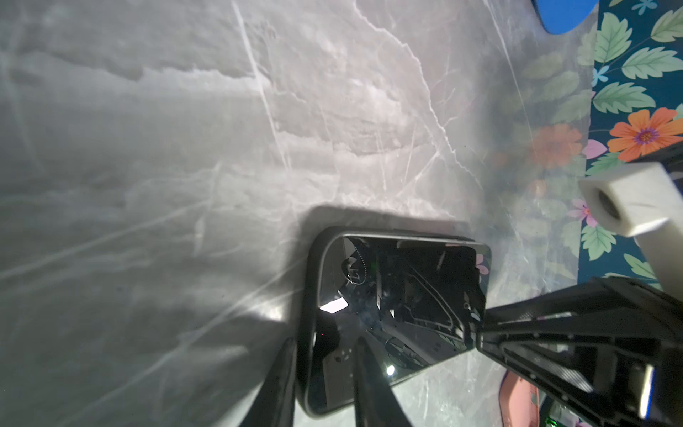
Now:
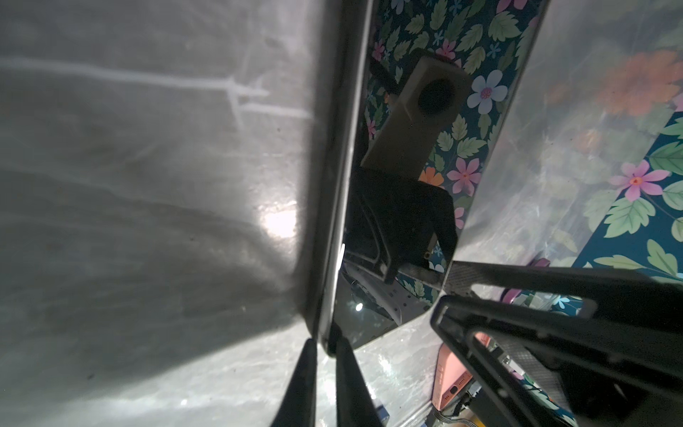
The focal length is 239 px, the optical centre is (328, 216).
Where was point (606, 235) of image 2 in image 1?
[590, 258]
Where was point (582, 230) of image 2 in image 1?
[569, 258]
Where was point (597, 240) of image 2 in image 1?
[585, 263]
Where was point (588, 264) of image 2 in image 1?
hidden
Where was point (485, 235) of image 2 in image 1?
[497, 287]
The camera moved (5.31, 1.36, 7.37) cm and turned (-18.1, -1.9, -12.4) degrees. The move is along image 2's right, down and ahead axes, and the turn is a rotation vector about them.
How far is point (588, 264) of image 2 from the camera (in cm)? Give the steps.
In image 1: hidden, so can't triangulate
Estimated depth ≈ 47.0 cm
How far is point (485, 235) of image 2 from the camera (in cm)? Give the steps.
In image 1: (497, 287)
Lens distortion: small
Corrected for the turn = (497, 287) rotated by (18.1, 1.9, 12.4) degrees = (487, 244)
Disparity in y = 244 − 235 = 9 px, too small to triangulate
Estimated depth ≈ 17.0 cm
